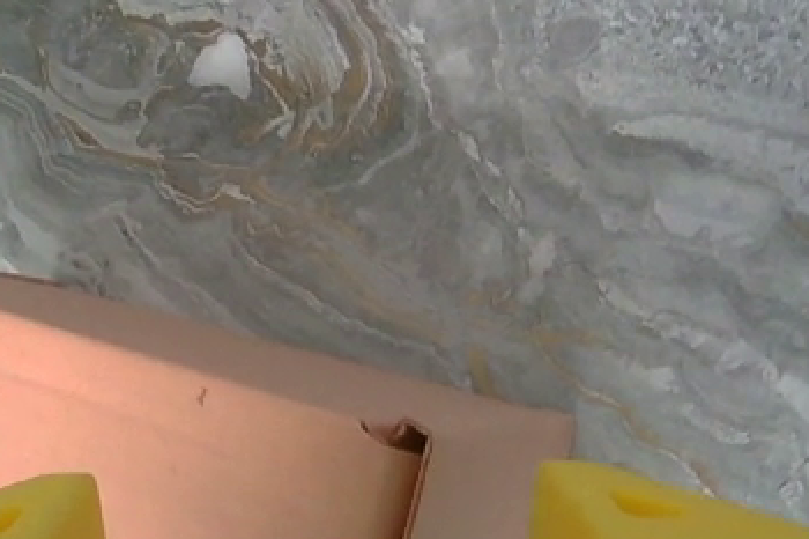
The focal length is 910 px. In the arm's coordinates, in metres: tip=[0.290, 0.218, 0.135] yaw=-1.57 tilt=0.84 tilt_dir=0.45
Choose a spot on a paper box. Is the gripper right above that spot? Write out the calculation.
Paper box: pixel (315, 514)
Spot straight below the gripper: (376, 499)
Error right in the image ≈ -0.008 m
Error up in the image ≈ -0.002 m
Image right, in the arm's axes = (cos(yaw), sin(yaw)) = (cos(-1.57), sin(-1.57)) = (0.001, -1.000)
Image up, in the arm's axes = (-sin(yaw), cos(yaw)) = (1.000, 0.001)
Move = error right · image right + error up · image up = -0.008 · (0.001, -1.000) + (-0.002) · (1.000, 0.001) = (-0.002, 0.008) m
Target = tip + move = (0.290, 0.218) + (-0.002, 0.008) = (0.288, 0.226) m
Distance to move = √((-0.002)² + 0.008²) = 0.008 m
Lined up (within 0.02 m)? 0.008 < 0.02, so yes
